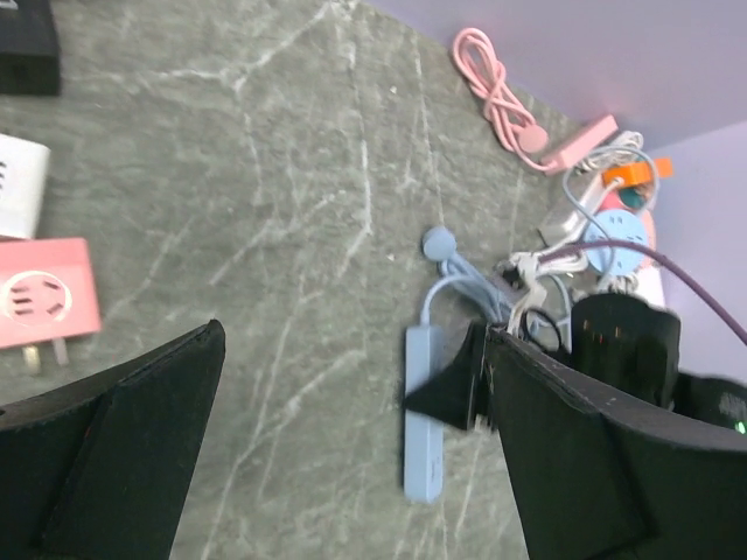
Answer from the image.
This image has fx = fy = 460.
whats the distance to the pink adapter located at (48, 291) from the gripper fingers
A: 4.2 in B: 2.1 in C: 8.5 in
C
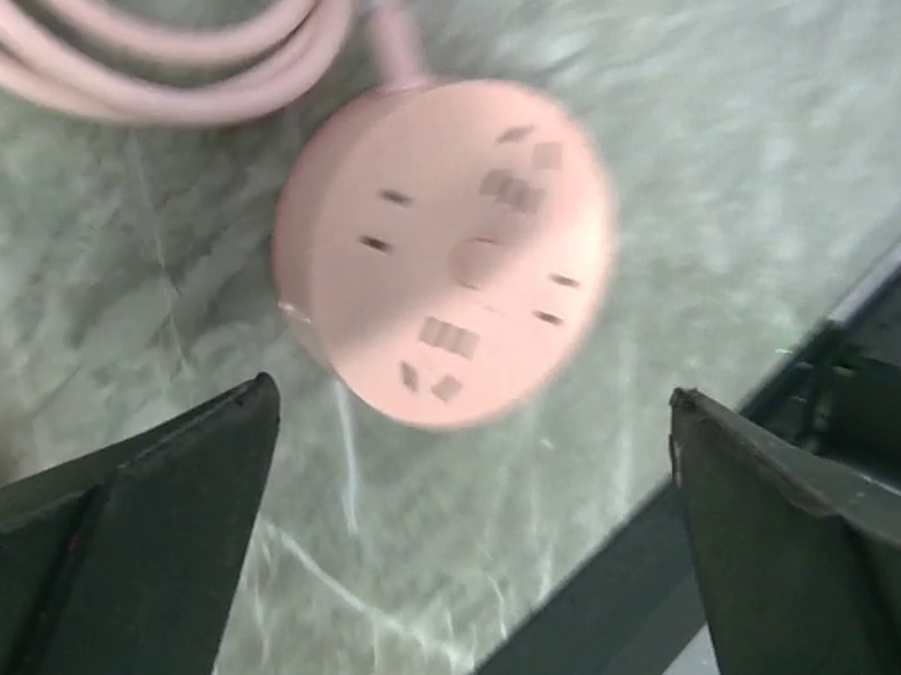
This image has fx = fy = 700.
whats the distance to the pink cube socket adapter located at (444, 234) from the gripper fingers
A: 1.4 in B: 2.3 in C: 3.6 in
B
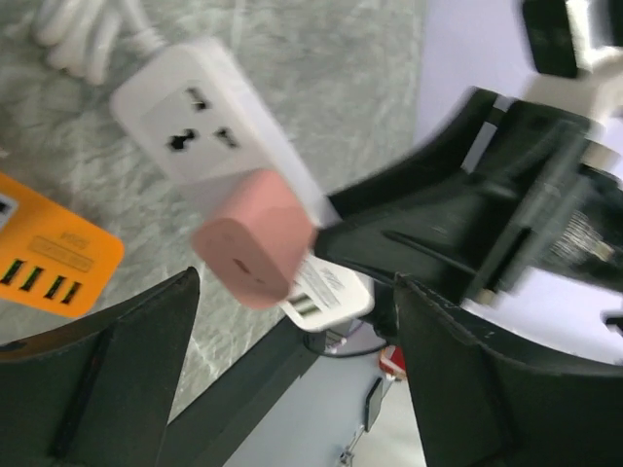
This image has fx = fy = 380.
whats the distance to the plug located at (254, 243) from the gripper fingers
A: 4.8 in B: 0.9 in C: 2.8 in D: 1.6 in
B
